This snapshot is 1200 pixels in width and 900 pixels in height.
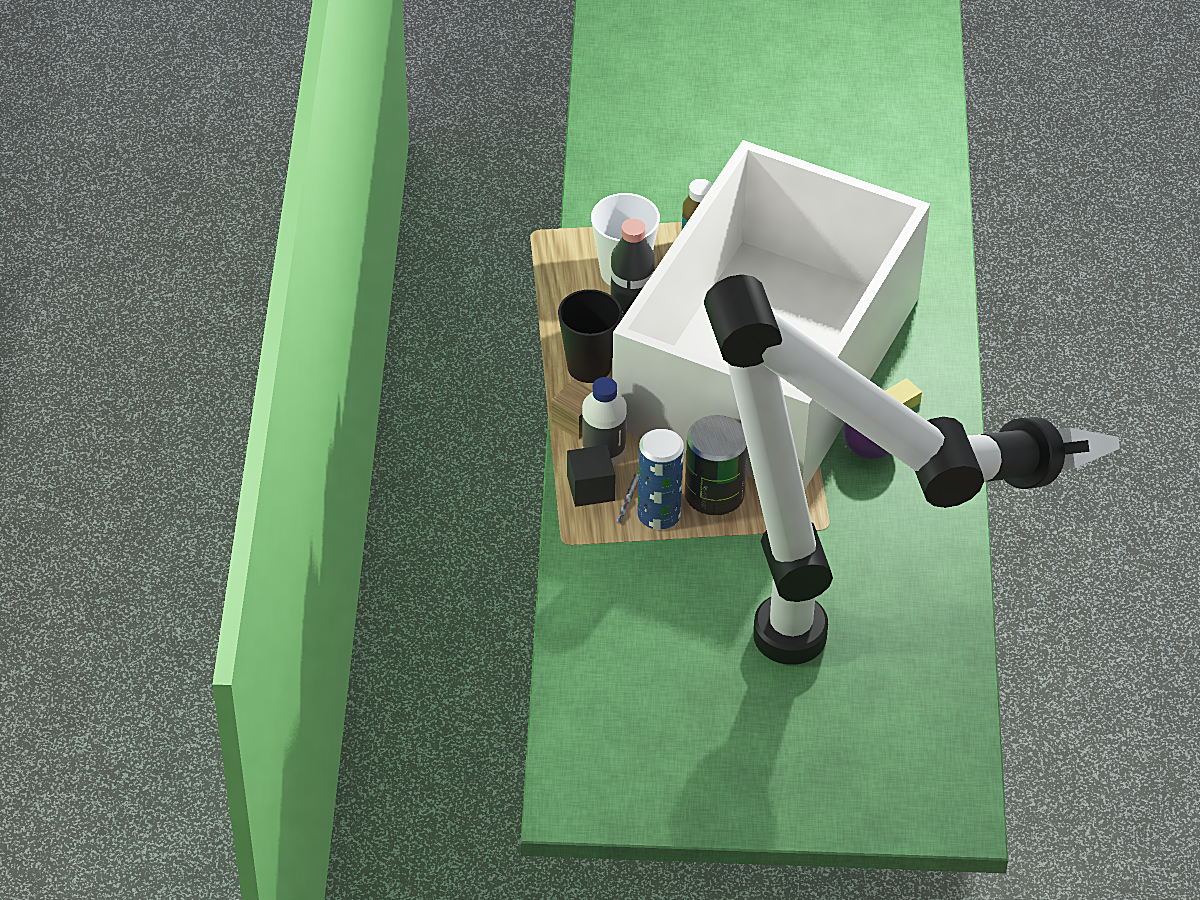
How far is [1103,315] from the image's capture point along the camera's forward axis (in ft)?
17.092

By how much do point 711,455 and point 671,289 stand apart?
0.885 feet

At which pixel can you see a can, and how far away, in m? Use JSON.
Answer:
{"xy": [660, 479], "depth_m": 3.829}

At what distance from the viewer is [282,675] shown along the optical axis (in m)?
3.853

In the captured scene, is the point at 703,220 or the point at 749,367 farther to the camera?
the point at 703,220

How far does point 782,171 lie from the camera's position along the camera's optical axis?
4.102m

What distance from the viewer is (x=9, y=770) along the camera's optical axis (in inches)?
180.89

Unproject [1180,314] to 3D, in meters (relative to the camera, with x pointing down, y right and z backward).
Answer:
(-0.221, 0.945, -5.213)

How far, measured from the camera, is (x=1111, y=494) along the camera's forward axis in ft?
16.263

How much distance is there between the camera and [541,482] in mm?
4963

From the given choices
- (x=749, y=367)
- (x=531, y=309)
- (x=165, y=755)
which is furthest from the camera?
(x=531, y=309)

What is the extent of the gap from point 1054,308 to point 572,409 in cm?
147.7

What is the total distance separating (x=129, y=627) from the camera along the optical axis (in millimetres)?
4768

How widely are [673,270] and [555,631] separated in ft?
1.632

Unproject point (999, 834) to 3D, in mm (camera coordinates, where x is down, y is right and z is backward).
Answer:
(434, 451, -3615)

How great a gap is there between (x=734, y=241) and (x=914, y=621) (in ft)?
2.101

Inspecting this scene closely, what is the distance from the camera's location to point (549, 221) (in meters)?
5.341

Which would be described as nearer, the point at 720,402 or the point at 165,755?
the point at 720,402
